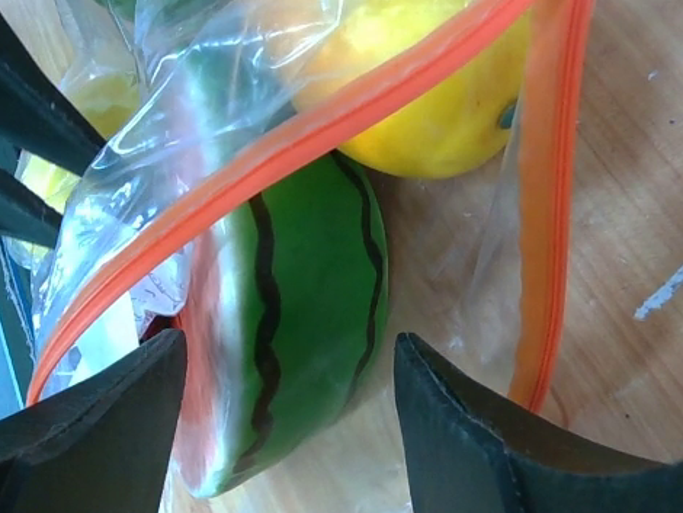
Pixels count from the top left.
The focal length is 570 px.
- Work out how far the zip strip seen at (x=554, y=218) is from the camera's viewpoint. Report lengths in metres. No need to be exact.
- 0.14m
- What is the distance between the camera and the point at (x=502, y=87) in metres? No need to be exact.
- 0.13m
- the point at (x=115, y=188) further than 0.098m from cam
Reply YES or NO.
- YES
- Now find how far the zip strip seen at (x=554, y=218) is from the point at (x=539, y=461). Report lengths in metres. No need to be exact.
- 0.09m
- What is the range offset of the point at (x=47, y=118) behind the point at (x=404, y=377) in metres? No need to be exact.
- 0.04m
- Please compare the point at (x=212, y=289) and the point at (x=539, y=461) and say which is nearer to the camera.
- The point at (x=539, y=461)
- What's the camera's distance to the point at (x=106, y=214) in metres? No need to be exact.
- 0.14m
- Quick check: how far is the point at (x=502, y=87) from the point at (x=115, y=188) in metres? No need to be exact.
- 0.09m
